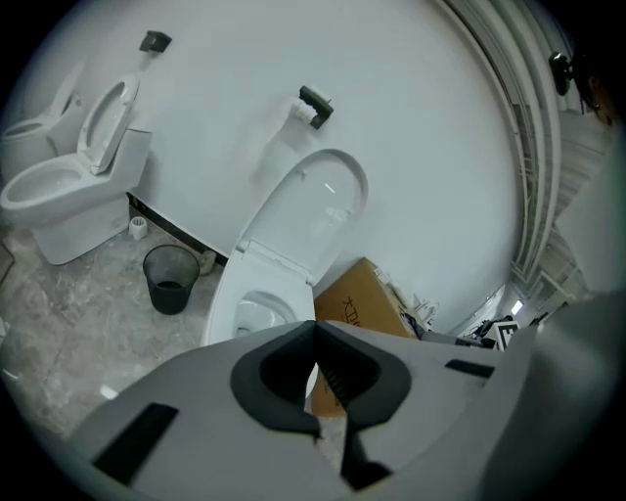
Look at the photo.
quick check: the surface at (429, 173) or the surface at (290, 209) closer to cam? Answer in a sentence.
Weighing the surface at (429, 173) against the surface at (290, 209) for camera distance, the nearer is the surface at (290, 209).
Let me know the depth of the surface at (272, 259). Answer in a sentence.
The distance between the lens and the surface at (272, 259) is 57.3 cm.
Pick the nearer of the surface at (257, 150) and the surface at (433, 232). Answer in a sentence.
Of the two, the surface at (257, 150) and the surface at (433, 232), the one nearest the camera is the surface at (257, 150).
Looking at this photo, what's the depth of the surface at (229, 153)? Answer in a sentence.
By my estimate, the surface at (229, 153) is 59.6 cm from the camera.
what depth is the surface at (194, 158) at
Answer in a sentence.
The surface at (194, 158) sits 57.5 cm from the camera.
How far is the surface at (229, 153) to the surface at (194, 158)? Answer in a sentence.
The direct distance between the surface at (229, 153) and the surface at (194, 158) works out to 21.0 cm.
Give the 3D distance separating the surface at (433, 232) and the surface at (257, 150). Answer in a sentence.
The distance of the surface at (433, 232) from the surface at (257, 150) is about 129.0 cm.
